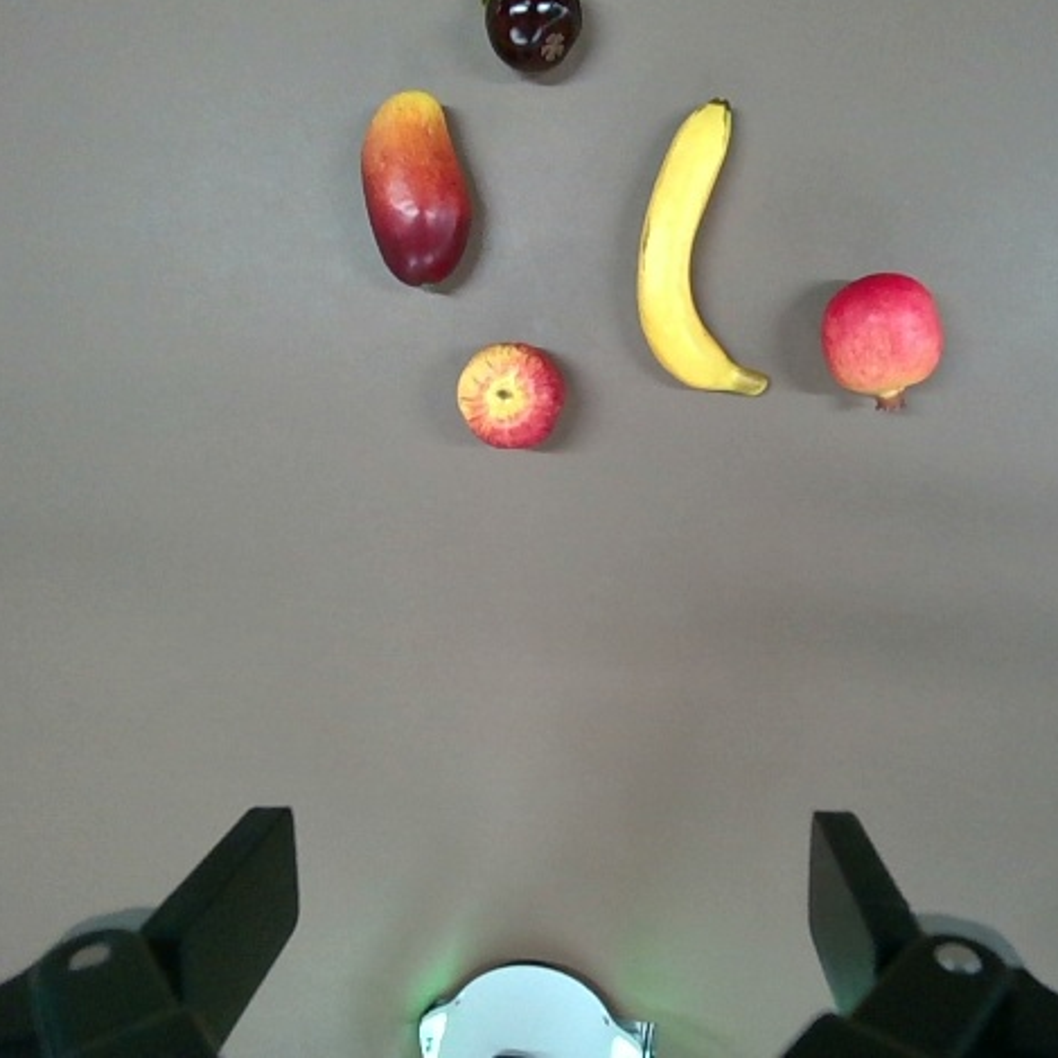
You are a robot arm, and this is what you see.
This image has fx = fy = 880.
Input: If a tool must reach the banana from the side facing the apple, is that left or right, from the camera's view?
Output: left
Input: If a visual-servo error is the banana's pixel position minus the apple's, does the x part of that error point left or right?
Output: right
